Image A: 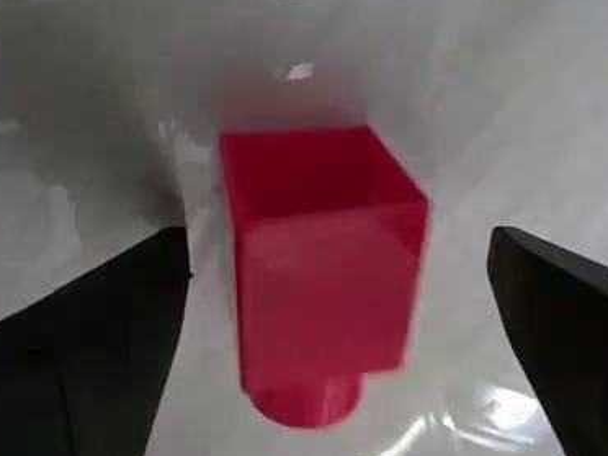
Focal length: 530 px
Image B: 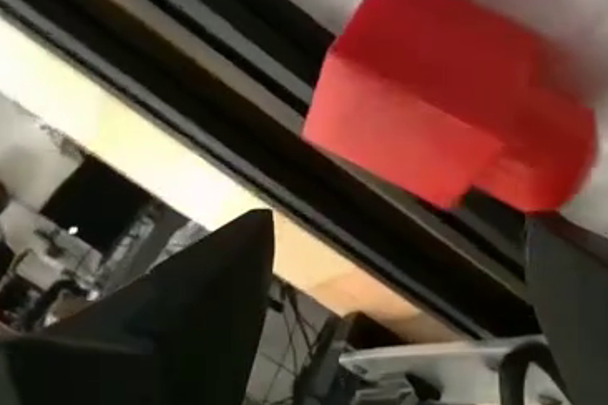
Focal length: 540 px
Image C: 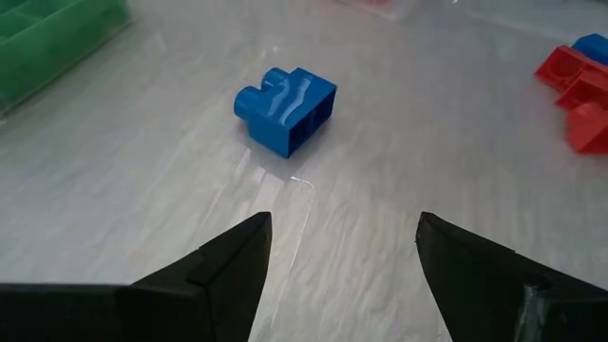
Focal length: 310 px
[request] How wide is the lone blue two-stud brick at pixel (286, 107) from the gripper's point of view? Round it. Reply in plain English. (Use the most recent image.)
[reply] 3in, roughly.
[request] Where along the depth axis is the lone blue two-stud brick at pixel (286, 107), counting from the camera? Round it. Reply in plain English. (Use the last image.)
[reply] The lone blue two-stud brick at pixel (286, 107) sits about 8in away.
